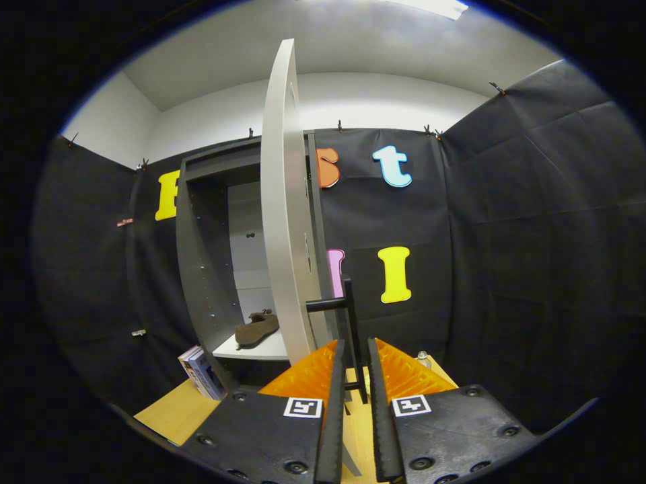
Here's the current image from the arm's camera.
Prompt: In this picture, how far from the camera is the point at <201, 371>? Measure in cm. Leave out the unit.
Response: 55.4

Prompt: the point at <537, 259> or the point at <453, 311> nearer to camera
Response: point at <537, 259>

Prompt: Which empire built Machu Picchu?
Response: Machu Picchu was built by the Inca Empire.

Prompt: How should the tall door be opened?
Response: Grip its black handle firmly and swing it slowly along its hinge arc.

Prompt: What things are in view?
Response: An open cabinet, a brown object, colourful letters, black curtains, a gripper

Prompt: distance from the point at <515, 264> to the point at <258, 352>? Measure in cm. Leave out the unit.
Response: 94.8

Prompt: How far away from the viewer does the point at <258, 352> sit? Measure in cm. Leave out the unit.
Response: 51.0

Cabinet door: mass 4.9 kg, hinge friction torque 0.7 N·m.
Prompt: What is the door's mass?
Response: The door's mass is 4.9 kg.

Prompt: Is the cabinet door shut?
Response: No, it's open.

